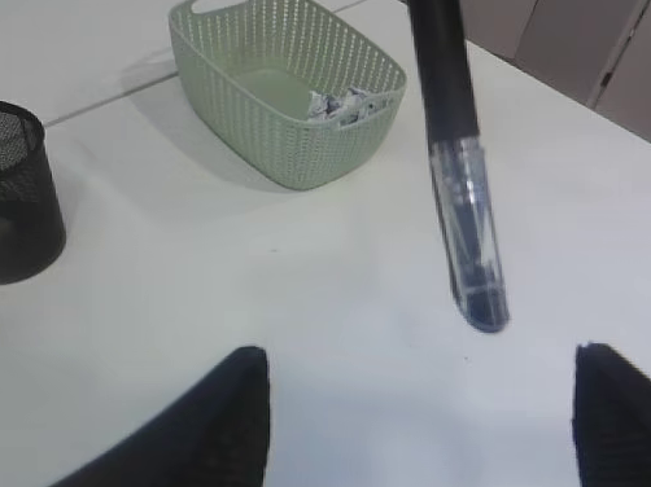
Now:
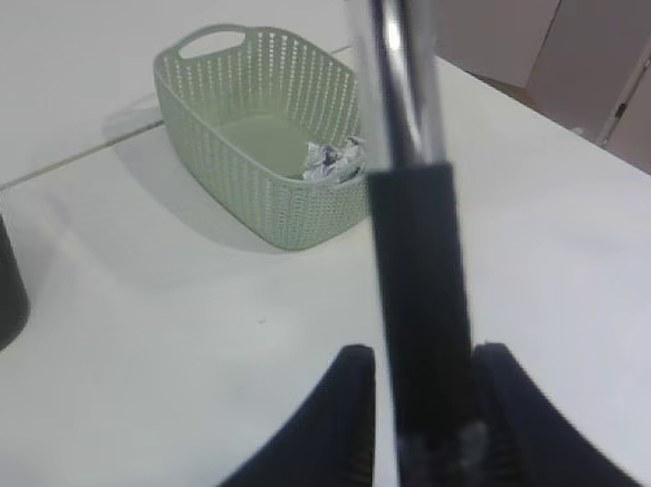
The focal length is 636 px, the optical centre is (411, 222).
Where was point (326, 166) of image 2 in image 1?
[327, 113]
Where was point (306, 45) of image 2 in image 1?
[307, 3]
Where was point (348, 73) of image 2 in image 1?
[346, 28]
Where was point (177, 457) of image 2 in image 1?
[204, 357]
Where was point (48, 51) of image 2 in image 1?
[64, 8]
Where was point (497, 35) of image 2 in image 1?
[487, 6]
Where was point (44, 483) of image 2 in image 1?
[90, 376]
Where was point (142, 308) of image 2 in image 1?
[166, 236]
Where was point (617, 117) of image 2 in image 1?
[603, 85]
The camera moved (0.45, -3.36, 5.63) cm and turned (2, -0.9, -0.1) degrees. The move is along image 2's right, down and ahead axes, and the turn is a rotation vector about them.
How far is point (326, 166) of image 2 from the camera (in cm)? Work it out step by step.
Same point in image 1: (327, 113)
Lens distortion: small
With the camera's turn undone = (327, 113) rotated by (-2, 0.9, 0.1) degrees = (338, 136)
Disparity in y = 136 − 166 = -30 px
Pixels from centre = 136 − 222 = -86 px
Depth = (focal length × move down − pixels from centre × move ahead) ÷ disparity = (636 × (-3.36) − (-86) × 5.63) ÷ (-30) = (-2136.96 − (-484.18)) ÷ (-30) = -1652.78 ÷ (-30) = 55.1 cm
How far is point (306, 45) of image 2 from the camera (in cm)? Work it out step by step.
Same point in image 1: (307, 3)
Lens distortion: small
With the camera's turn undone = (307, 3) rotated by (-2, 0.9, 0.1) degrees = (319, 28)
Disparity in y = 28 − 45 = -17 px
Pixels from centre = 28 − 222 = -194 px
Depth = (focal length × move down − pixels from centre × move ahead) ÷ disparity = (636 × (-3.36) − (-194) × 5.63) ÷ (-17) = (-2136.96 − (-1092.22)) ÷ (-17) = -1044.74 ÷ (-17) = 61.5 cm
